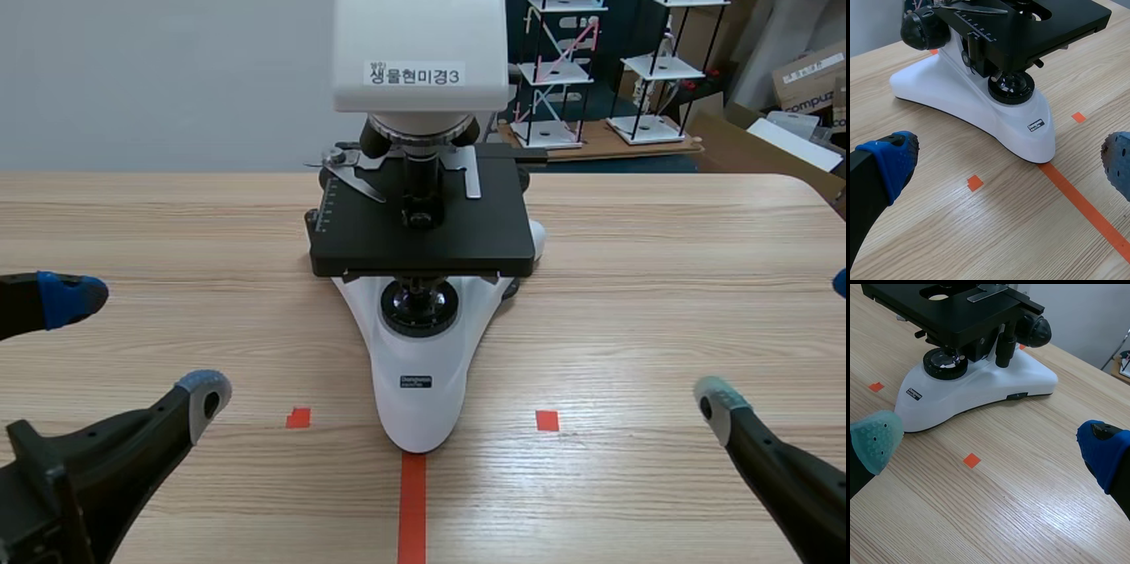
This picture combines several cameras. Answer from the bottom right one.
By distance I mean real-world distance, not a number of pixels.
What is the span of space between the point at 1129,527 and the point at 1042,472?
0.148 meters

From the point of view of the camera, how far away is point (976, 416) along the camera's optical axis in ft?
1.318

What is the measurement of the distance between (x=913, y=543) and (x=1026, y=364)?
0.330 meters

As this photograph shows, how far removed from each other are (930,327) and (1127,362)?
126.2 centimetres

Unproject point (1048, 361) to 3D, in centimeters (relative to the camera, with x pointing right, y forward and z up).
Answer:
(14.0, 54.2, 15.2)

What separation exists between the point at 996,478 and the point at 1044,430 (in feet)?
0.427

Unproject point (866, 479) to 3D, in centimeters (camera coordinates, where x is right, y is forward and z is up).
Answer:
(-5.2, 9.9, -2.3)

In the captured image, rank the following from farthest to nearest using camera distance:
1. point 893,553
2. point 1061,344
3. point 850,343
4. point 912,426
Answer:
point 1061,344
point 850,343
point 912,426
point 893,553

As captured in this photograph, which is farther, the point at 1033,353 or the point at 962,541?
the point at 1033,353

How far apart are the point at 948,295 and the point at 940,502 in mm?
258

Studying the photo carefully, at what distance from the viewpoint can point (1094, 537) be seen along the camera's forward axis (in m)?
0.300

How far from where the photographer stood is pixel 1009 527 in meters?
0.295

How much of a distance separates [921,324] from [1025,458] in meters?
0.238

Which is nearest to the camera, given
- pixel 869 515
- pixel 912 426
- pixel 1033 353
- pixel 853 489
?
pixel 853 489

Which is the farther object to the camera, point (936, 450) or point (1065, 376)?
point (1065, 376)

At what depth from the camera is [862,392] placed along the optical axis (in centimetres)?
39.8

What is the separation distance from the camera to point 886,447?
0.347 ft

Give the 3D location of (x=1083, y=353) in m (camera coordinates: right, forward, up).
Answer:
(0.600, 1.425, 0.458)

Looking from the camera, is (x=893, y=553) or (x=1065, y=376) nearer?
(x=893, y=553)

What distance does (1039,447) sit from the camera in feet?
1.243

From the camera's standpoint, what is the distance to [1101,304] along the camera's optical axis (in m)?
1.201

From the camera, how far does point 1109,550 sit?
0.955 feet

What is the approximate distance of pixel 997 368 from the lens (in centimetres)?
38.6
